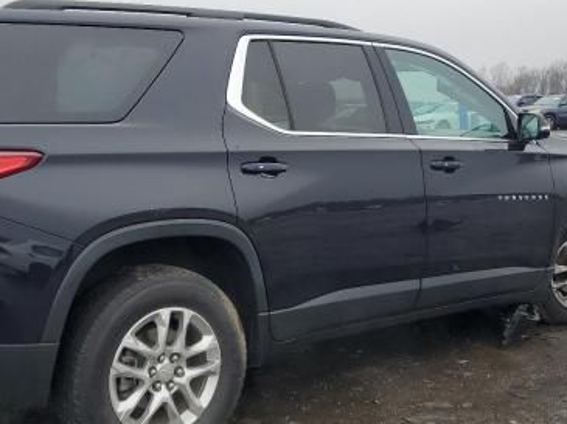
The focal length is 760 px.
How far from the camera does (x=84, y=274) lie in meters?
2.76

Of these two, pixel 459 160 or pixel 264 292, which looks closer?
pixel 264 292

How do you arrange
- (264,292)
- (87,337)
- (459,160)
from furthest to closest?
(459,160), (264,292), (87,337)

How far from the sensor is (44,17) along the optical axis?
2919mm

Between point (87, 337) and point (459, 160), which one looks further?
point (459, 160)

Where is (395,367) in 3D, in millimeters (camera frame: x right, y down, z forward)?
(626, 875, 4299)

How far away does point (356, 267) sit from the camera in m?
3.62

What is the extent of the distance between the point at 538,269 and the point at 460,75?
48.5 inches

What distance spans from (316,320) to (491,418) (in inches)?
37.6

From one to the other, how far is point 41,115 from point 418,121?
2.05 metres

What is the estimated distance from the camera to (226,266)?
10.8ft

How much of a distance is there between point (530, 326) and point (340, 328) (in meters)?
1.92

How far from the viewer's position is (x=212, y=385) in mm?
3129

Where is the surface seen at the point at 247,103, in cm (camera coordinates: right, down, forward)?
(-16, -48, 333)

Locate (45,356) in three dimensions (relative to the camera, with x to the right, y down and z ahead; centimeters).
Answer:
(-87, 53, 270)

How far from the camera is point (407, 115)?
4.00 m

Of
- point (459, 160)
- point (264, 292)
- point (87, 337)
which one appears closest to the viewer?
point (87, 337)

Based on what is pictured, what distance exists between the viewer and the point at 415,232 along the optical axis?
3856mm

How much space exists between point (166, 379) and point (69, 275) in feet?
2.02

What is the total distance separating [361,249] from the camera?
11.9 ft

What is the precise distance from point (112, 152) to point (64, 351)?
0.78 m

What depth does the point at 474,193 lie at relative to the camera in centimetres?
416

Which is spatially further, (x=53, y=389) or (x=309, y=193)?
(x=309, y=193)
